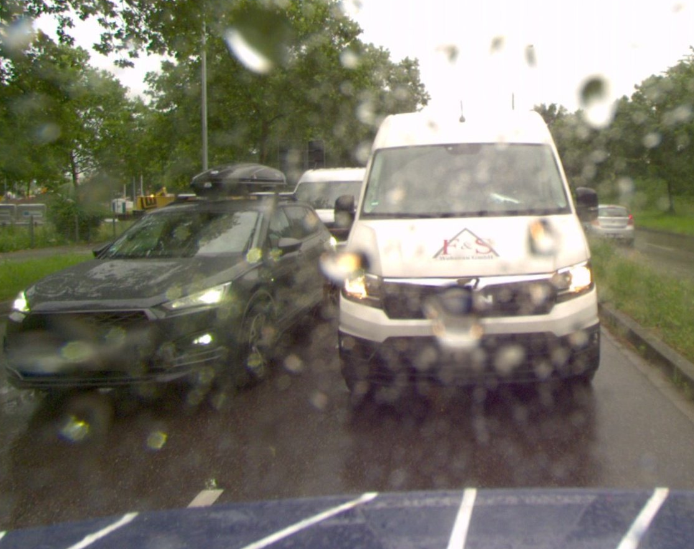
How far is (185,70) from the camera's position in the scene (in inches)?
947

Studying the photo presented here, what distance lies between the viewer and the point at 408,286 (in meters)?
3.91

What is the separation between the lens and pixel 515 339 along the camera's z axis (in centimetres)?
367

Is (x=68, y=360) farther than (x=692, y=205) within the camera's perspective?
No

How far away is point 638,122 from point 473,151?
3470cm

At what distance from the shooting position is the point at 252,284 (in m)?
5.44

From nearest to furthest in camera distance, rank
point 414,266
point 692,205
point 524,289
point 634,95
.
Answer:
point 524,289, point 414,266, point 634,95, point 692,205

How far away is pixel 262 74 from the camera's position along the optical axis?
24.6m

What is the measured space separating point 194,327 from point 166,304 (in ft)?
0.92

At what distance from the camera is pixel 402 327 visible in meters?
3.86

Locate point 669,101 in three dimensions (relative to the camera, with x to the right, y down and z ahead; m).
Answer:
(20.96, -11.05, 32.34)

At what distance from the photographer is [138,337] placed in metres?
4.46

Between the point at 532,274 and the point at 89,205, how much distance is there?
27931mm

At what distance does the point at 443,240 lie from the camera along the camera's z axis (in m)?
4.37

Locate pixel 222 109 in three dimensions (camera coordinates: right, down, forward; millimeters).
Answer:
(-5025, -7131, 25478)

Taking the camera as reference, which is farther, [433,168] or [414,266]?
[433,168]

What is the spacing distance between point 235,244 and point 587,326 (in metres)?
5.06

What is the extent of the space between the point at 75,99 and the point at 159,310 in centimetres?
1146

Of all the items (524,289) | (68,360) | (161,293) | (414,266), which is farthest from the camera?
(161,293)

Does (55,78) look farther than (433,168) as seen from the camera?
Yes

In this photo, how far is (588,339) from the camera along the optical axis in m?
3.74

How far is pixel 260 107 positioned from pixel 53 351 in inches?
905

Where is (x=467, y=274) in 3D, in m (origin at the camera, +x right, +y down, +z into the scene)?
(0.86, 0.00, 3.87)
